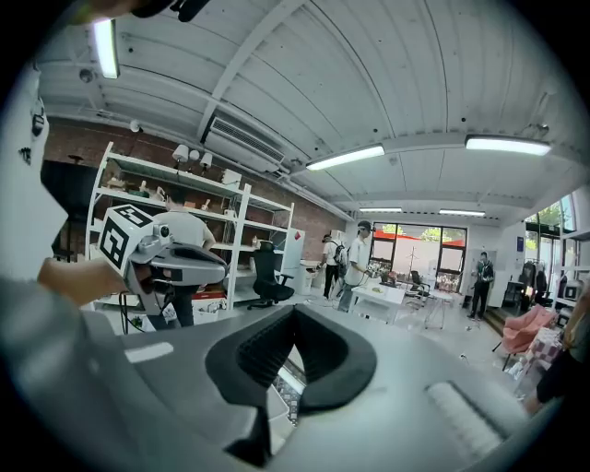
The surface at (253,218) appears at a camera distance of 2.8 m.
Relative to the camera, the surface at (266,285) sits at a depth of 1.8 m.
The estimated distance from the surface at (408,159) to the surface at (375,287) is 2.1 m.
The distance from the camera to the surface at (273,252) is 2.4 m.
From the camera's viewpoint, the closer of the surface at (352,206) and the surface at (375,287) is the surface at (375,287).
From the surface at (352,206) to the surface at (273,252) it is 3.5 m.
